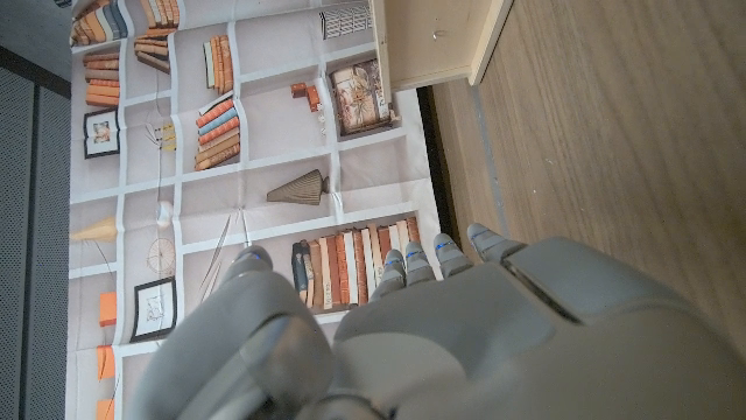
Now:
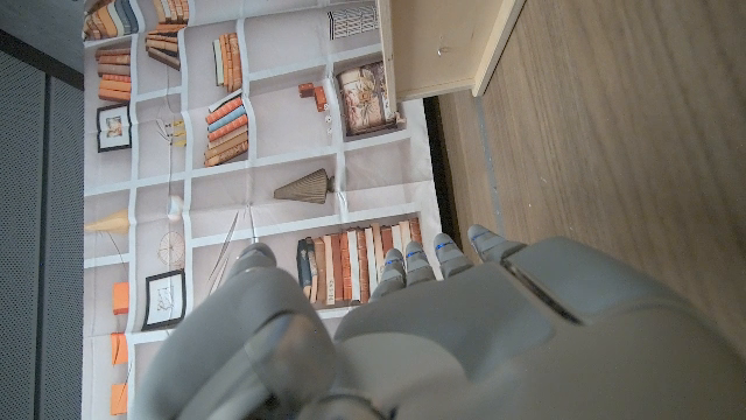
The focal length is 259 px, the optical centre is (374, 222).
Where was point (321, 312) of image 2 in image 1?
[318, 316]
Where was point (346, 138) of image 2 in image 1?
[340, 137]
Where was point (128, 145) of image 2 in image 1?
[116, 150]
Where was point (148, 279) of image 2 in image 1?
[137, 288]
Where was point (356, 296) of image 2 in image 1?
[353, 300]
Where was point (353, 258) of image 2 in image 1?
[350, 260]
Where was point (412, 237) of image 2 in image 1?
[409, 237]
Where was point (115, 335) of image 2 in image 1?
[102, 348]
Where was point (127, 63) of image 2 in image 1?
[116, 68]
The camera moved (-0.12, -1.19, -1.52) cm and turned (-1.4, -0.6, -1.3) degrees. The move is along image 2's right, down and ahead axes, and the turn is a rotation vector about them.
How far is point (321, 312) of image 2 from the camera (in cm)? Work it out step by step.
In image 1: (318, 316)
Lens distortion: small, but non-square pixels can throw off triangulation
Depth ≈ 50.6 cm
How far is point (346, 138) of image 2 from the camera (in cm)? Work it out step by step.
In image 1: (340, 137)
Lens distortion: small
Corrected for the turn = (340, 137) rotated by (1.4, 0.6, 1.3) degrees = (345, 129)
Parallax in y = 129 - 138 = -9 px, too small to triangulate
Depth ≈ 56.2 cm
